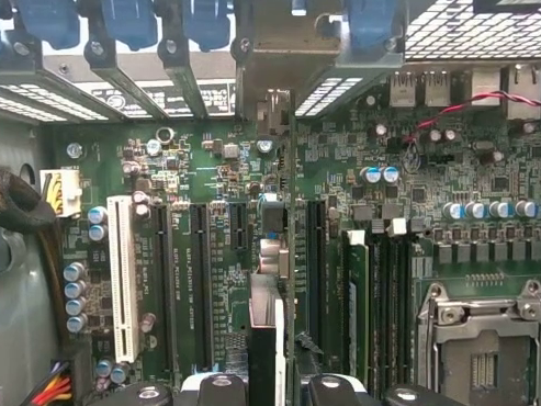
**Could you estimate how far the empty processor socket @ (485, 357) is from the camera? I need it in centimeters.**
24.5 cm

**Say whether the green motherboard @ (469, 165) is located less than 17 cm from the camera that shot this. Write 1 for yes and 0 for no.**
0

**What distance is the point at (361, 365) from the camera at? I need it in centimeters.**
23.0 cm

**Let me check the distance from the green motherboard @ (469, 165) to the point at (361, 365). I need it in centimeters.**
12.3 cm

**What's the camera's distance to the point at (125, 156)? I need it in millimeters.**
225 mm

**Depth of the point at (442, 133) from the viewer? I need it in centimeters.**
22.9 cm

